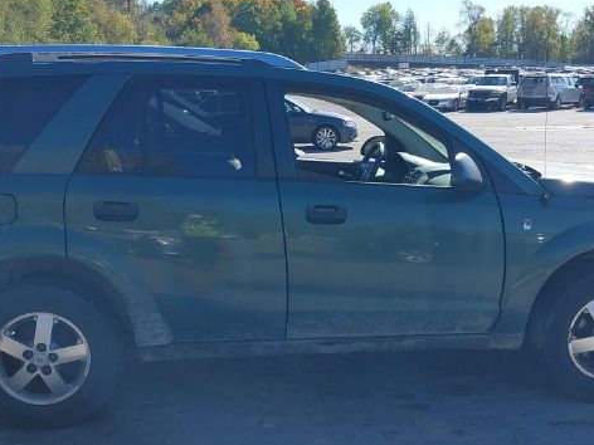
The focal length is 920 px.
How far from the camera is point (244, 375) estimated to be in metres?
5.81

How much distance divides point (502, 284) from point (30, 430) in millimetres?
2715

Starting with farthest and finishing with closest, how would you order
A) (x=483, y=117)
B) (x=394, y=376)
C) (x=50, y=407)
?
(x=483, y=117), (x=394, y=376), (x=50, y=407)

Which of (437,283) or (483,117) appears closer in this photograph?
(437,283)

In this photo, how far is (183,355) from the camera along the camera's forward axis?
5.02 metres

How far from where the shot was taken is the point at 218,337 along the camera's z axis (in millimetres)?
5014

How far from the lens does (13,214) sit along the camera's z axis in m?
4.82

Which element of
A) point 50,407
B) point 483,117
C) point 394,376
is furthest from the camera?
point 483,117

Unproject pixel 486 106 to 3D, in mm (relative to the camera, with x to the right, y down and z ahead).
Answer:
(8911, -5469, 43398)

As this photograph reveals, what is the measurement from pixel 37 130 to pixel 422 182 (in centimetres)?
226

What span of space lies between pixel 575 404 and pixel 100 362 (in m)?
2.74

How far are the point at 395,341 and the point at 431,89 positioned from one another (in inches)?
1688

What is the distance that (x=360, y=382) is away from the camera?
5.69 meters

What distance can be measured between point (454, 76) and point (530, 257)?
7093 centimetres

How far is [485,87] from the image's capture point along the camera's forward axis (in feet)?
145

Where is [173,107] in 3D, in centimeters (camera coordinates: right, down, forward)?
(-68, -63, 507)

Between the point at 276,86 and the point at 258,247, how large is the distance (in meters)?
0.92

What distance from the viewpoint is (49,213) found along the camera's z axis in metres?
4.83

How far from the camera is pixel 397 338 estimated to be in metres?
5.18

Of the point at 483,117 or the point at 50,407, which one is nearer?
the point at 50,407

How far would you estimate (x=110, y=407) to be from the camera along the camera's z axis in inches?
207

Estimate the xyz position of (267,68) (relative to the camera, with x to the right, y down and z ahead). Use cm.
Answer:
(-17, -87, 520)
